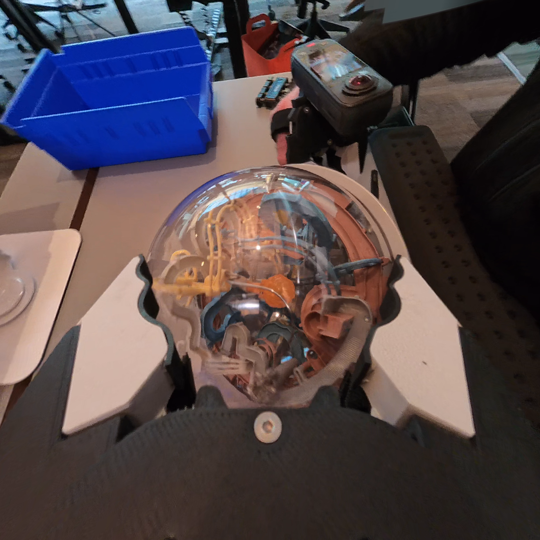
Query: Depth to the point at (x=459, y=345), please.
Result: 0.071 metres
Query: How far into the scene is the point at (x=69, y=335), counting from the camera?
Result: 0.075 metres
Query: For the point at (x=415, y=84) and the point at (x=340, y=93), how much farther from the camera is the first?
Result: 0.254 metres
Query: If I'm looking through this camera, how far away is the point at (x=394, y=387)?
Result: 0.060 metres
Query: Give me the range from the camera to the point at (x=313, y=328).
Result: 0.128 metres
Query: depth from camera for the point at (x=31, y=107)
Result: 0.379 metres
Query: How far off is the point at (x=415, y=84) from the point at (x=69, y=335)?
Result: 0.611 metres
